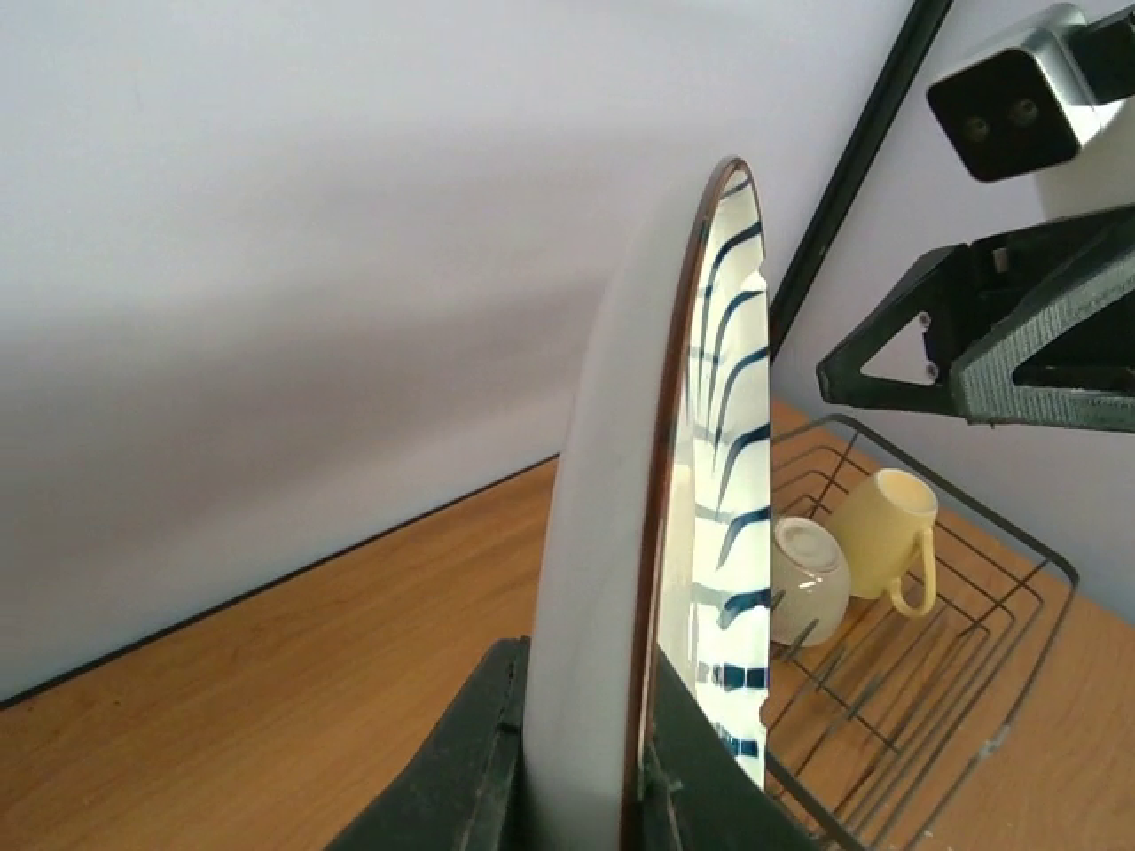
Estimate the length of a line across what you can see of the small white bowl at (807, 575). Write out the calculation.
True size ≈ 10.3 cm
Edges: (809, 646), (812, 522)
Apparent size = sqrt((812 - 809)^2 + (646 - 522)^2) = 124 px
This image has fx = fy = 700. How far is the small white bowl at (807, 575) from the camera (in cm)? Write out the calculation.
Depth = focal length * true size / apparent size = 700 * 10.3 / 124 = 58.1 cm
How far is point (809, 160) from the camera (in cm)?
76.0
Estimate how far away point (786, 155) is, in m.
0.714
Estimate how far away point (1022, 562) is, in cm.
77.8
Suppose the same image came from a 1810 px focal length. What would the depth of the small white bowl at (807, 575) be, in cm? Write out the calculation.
Depth = focal length * true size / apparent size = 1810 * 10.3 / 124 = 150.3 cm
